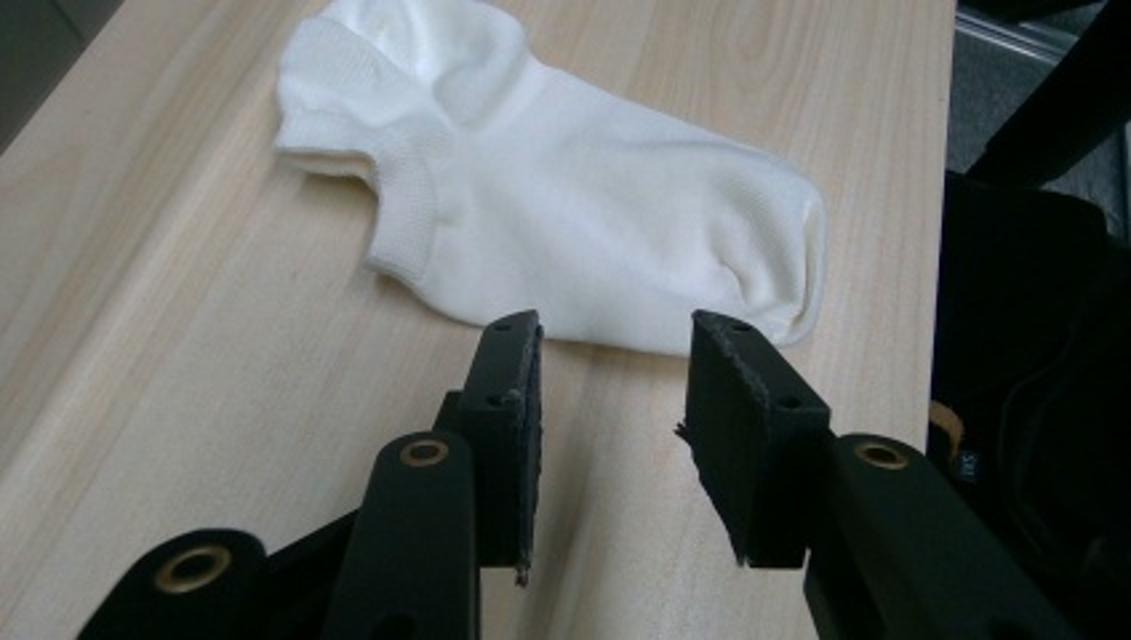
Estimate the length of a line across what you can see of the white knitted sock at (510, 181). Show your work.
Real size ≈ 15.0 cm
Endpoints: (283, 60), (798, 335)
Size in pixels = sqrt((798 - 283)^2 + (335 - 60)^2) = 584 px
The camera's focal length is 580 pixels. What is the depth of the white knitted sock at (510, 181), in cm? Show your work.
Depth = focal length * real size / size in pixels = 580 * 15.0 / 584 = 14.9 cm
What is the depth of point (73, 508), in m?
0.123
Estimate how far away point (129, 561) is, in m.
0.121
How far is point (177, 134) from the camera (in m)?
0.154
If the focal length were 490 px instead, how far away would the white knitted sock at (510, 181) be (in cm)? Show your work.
Depth = focal length * real size / size in pixels = 490 * 15.0 / 584 = 12.6 cm
